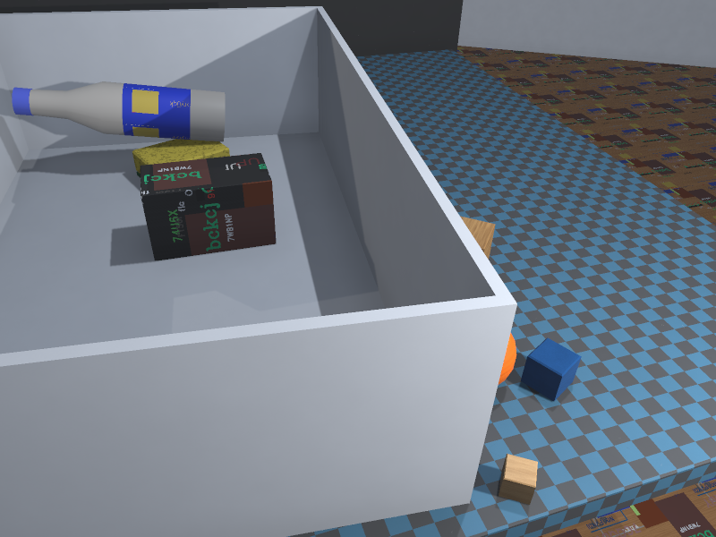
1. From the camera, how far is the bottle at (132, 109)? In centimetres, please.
68.4
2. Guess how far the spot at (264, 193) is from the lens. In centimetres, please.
58.3
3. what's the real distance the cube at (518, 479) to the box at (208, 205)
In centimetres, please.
36.8
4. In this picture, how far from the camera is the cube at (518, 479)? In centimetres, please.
38.3
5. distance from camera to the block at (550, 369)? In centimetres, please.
45.0
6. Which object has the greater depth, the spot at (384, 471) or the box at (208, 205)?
box at (208, 205)
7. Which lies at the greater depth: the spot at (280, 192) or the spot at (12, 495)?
spot at (280, 192)
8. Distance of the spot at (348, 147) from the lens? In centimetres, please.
63.9
